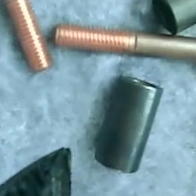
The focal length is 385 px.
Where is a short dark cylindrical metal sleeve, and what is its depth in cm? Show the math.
Position in the image: (129, 122)
Opposite edges: (111, 167), (140, 79)
Size in the image = sqrt((140 - 111)**2 + (167 - 79)**2) = 93 px
Actual size ~ 3.5 cm
Depth = focal length * actual size / size in the image = 385 * 3.5 / 93 = 14.5 cm
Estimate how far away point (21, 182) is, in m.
0.11
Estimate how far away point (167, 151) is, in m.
0.16
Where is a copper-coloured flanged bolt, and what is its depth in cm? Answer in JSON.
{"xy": [157, 42], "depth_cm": 14.3}
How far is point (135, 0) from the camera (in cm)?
14.7
